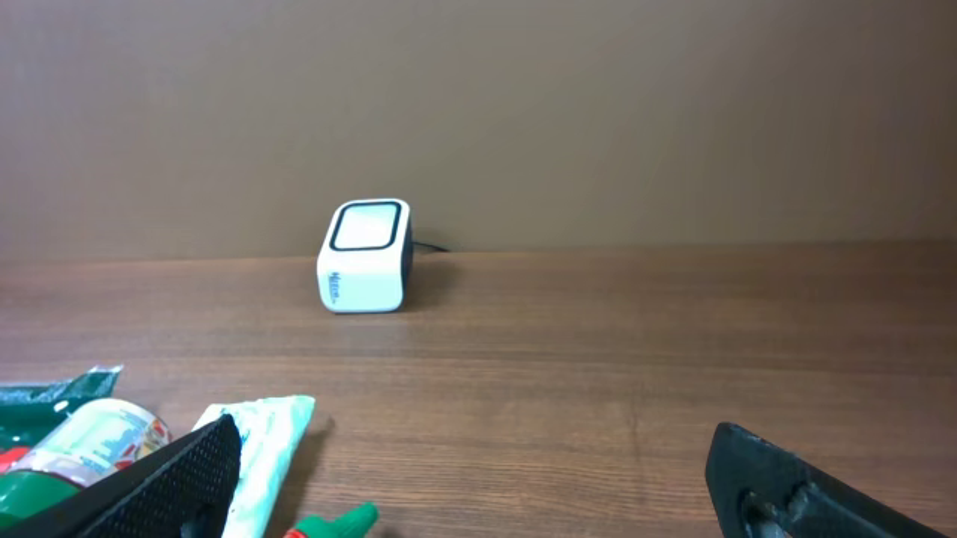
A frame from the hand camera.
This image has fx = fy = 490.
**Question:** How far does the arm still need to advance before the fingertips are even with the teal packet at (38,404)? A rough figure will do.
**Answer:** 221 mm

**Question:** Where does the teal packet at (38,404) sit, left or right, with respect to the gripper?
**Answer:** Left

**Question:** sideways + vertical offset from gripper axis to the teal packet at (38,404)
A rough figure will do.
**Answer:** 339 mm left, then 180 mm down

